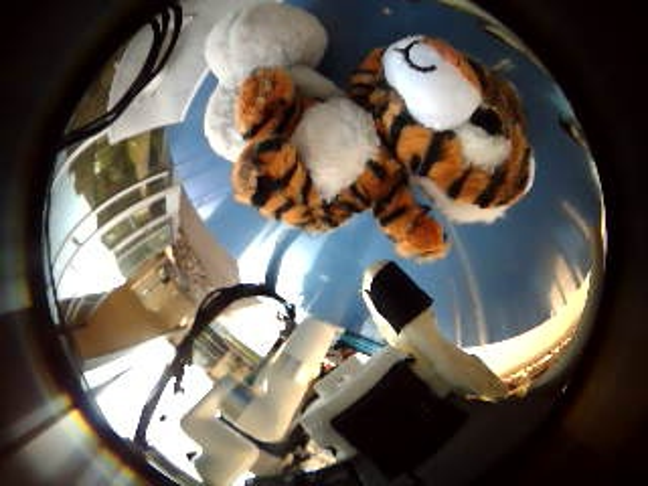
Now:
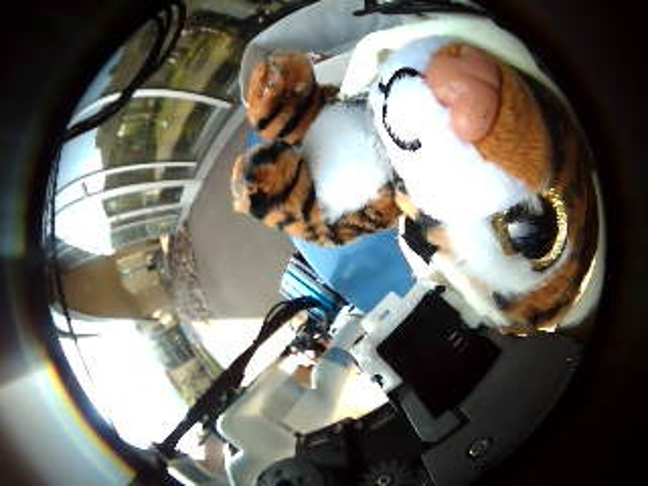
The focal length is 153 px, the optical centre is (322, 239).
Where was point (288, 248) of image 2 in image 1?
hidden
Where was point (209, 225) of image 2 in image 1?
[200, 225]
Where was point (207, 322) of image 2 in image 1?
[229, 315]
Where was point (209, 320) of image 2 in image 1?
[231, 313]
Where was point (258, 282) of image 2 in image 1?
hidden
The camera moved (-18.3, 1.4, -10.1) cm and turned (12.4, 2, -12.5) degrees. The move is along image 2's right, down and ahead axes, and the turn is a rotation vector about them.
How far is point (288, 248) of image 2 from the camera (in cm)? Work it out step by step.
In image 1: hidden, so can't triangulate
Depth by eye: about 144.2 cm
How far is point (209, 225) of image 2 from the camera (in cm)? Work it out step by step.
In image 1: (200, 225)
Lens distortion: too large to triangulate
Depth by eye: about 225.0 cm
